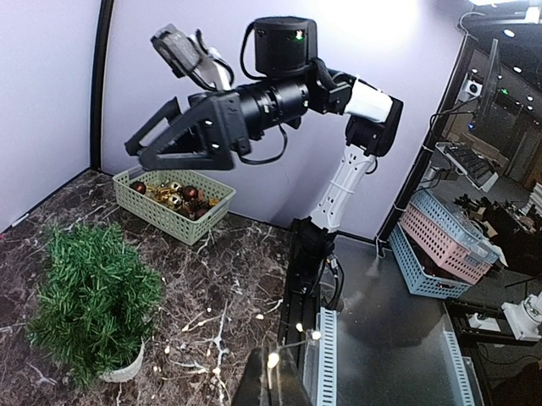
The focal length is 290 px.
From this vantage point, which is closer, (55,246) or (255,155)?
(55,246)

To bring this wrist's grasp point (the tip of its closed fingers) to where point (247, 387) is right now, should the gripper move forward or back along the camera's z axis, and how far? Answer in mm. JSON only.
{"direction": "back", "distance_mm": 28}

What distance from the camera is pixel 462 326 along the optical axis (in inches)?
25.49

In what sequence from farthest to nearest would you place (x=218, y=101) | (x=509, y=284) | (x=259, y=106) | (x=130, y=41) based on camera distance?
(x=509, y=284), (x=130, y=41), (x=259, y=106), (x=218, y=101)

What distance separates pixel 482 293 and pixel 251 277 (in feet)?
8.598

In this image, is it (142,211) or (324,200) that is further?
(142,211)

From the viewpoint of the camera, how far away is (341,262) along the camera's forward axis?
0.784 metres

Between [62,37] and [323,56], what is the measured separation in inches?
27.70

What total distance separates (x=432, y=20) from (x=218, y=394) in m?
0.952

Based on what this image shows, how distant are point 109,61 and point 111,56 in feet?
0.059

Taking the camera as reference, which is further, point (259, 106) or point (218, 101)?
point (259, 106)

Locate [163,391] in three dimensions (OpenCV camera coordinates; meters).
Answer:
(-0.165, 0.305, 0.386)

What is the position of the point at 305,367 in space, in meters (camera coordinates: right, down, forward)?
(0.078, 0.310, 0.489)

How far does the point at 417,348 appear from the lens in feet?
1.874

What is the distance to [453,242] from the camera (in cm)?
62.2

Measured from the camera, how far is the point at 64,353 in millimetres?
251

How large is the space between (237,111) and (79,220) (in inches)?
24.69

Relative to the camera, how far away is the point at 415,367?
52.2 cm

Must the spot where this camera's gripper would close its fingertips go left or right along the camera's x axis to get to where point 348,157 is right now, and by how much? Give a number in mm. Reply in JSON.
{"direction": "right", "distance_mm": 170}

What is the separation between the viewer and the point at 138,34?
27.47 inches

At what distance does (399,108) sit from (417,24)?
323 mm

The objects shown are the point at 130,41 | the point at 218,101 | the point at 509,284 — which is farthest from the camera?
the point at 509,284

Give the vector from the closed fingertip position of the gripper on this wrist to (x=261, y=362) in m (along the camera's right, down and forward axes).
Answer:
(-0.003, -0.007, -0.014)

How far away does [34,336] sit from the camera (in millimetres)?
253

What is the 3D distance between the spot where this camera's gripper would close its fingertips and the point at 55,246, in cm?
24.5

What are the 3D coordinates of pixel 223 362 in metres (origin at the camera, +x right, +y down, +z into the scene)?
(-0.073, 0.283, 0.464)

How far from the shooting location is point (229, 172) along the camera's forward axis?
0.881m
